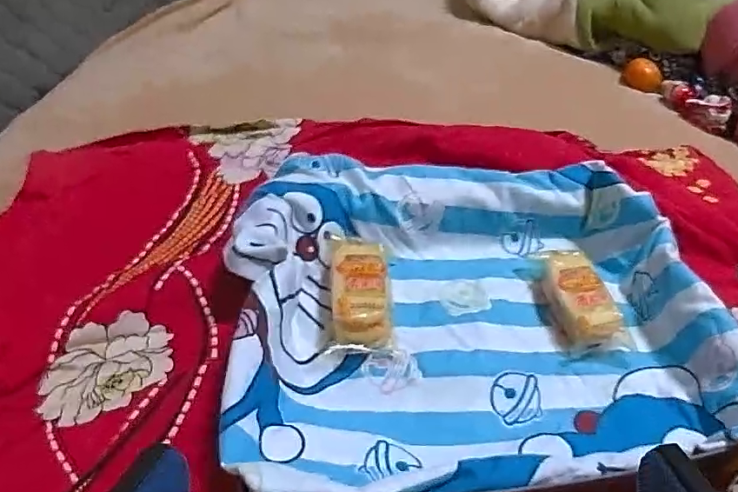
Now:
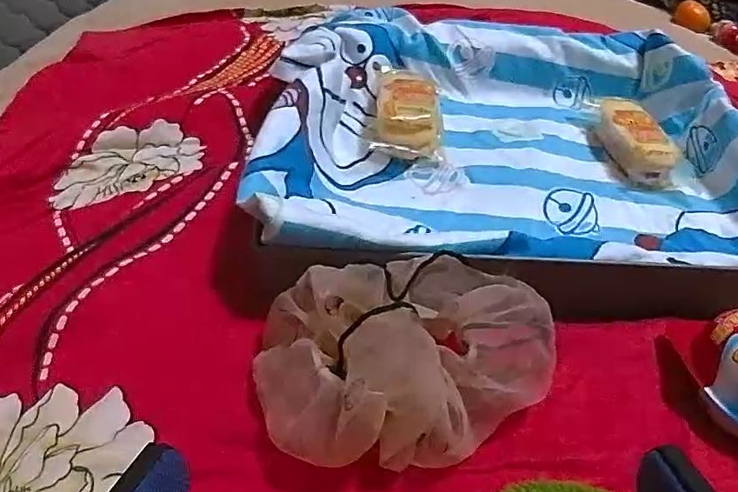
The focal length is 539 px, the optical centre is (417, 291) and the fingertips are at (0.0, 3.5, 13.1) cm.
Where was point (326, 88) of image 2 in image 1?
[282, 297]
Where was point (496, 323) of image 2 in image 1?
out of view
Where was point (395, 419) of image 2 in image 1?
out of view
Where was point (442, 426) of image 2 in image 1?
out of view
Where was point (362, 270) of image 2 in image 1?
out of view
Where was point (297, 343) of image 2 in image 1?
out of view
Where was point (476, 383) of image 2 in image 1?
out of view
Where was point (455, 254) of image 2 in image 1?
out of view
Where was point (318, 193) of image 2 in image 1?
[287, 412]
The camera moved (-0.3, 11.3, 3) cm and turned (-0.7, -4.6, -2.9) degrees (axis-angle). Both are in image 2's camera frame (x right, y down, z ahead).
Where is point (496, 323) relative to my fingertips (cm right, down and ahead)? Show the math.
Same point in image 1: out of view, so can't triangulate
Depth by eye: about 18.9 cm
Right of the camera = (x - centre x) * depth / focal length = (496 - 417) * 18.9 / 539 = 2.8 cm
Down from the camera = (y - centre y) * depth / focal length = (323 - 291) * 18.9 / 539 = 1.1 cm
From the fingertips = (right, down, depth) - fingertips = (2.8, 1.1, 18.9) - (0.0, 3.5, 13.1) = (2.8, -2.4, 5.8) cm
Between the fingers? no
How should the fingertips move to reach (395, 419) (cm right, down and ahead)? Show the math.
Same point in image 1: out of view, so can't triangulate
Depth by eye: about 16.4 cm
Right of the camera = (x - centre x) * depth / focal length = (395 - 417) * 16.4 / 539 = -0.7 cm
Down from the camera = (y - centre y) * depth / focal length = (419 - 291) * 16.4 / 539 = 3.9 cm
From the fingertips = (right, down, depth) - fingertips = (-0.7, 3.9, 16.4) - (0.0, 3.5, 13.1) = (-0.7, 0.4, 3.3) cm
Between the fingers? no
